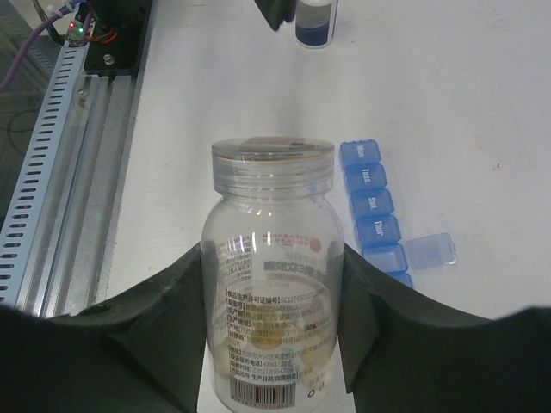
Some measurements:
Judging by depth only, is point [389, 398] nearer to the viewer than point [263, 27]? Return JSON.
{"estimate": true}
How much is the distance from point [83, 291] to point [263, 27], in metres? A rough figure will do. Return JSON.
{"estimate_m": 0.39}
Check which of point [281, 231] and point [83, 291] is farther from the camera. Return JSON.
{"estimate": "point [83, 291]"}
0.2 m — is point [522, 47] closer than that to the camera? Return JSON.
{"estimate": false}
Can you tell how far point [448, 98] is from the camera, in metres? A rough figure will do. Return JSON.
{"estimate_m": 0.40}
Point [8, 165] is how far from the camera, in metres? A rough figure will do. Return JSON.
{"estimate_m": 0.41}
